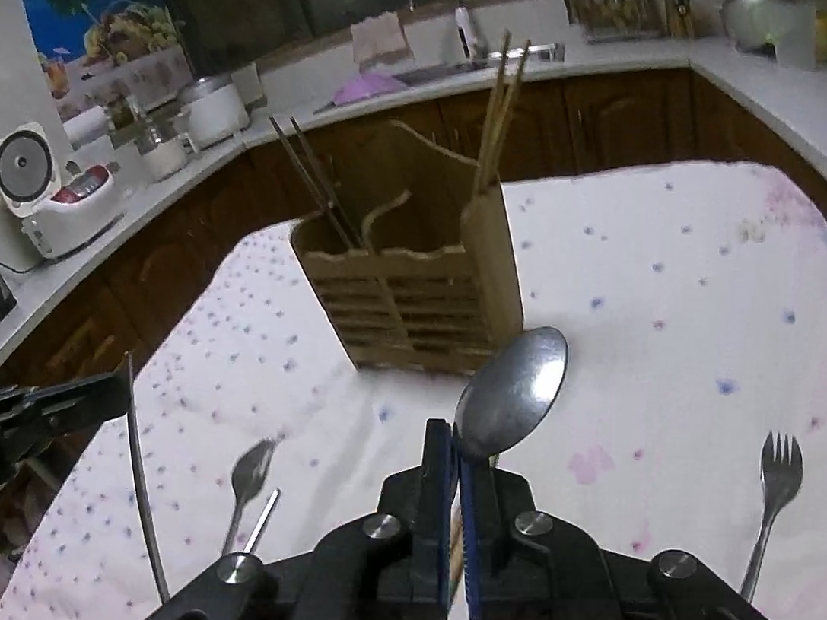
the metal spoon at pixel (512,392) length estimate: 36 millimetres
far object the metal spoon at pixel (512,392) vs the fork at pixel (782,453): the fork
